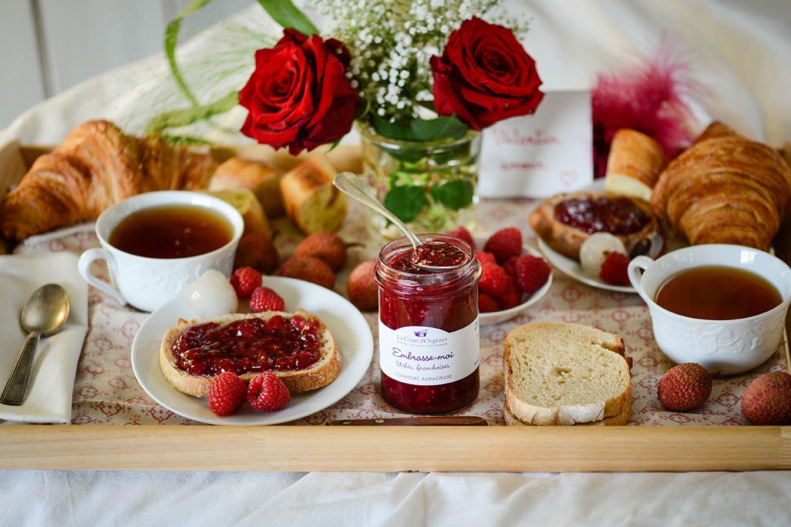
**Question:** From where the camera stands, is the point at column 366, row 42 or the white ceramic plate at column 298, row 404 closer?
**Answer:** white ceramic plate at column 298, row 404

**Question:** How far back from the lens is the white teacup at column 151, row 271 in centimetres? Leave out the unit.
**Answer:** 90.1

**Question:** How far away from the viewer does the glass jam jar at column 428, row 325 sit in centimetres? Leave out the unit.
**Answer:** 77.9

**Question:** From where the camera stands, is the point at column 122, row 154 or the slice of bread at column 289, row 377 closer?
**Answer:** slice of bread at column 289, row 377

**Question:** Quick one: depth of the knife with wooden handle at column 412, row 422 in centimetres? Leave out the unit.
**Answer:** 78.6

